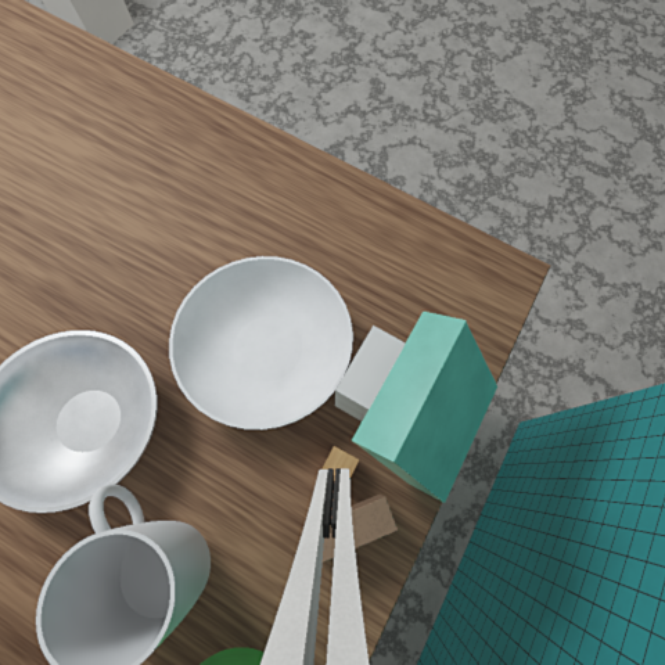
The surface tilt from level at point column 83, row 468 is 29 deg.
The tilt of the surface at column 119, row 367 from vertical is 54 deg.
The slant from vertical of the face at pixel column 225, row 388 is 59 deg.
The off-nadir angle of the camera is 19 deg.
